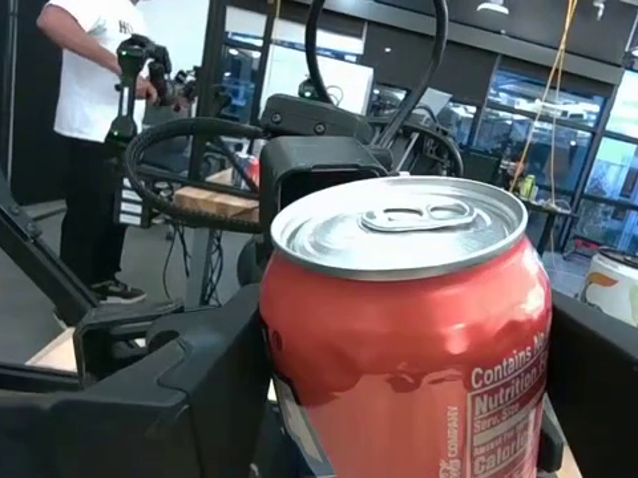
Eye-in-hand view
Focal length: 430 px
**Question:** Which direction should the white can located at (629, 284) be pushed, away from the camera or toward the camera, so it ends up the same distance from the lens as the red canned beverage located at (407, 306)?
(a) away from the camera
(b) toward the camera
**Answer:** (b) toward the camera

**Question:** If the white can located at (629, 284) is to end up where the red canned beverage located at (407, 306) is now, must it go left or right in the camera view?
(a) left
(b) right
**Answer:** (a) left

**Question:** After rotating the image a quarter turn to the left, would the red canned beverage located at (407, 306) sit above or below the white can located at (629, 284)?
(a) below
(b) above
**Answer:** (a) below

**Question:** Advising a photographer using on-camera flash on two matching objects: which risks being underexposed, the white can located at (629, 284) or the red canned beverage located at (407, 306)?
(a) the white can
(b) the red canned beverage
**Answer:** (a) the white can

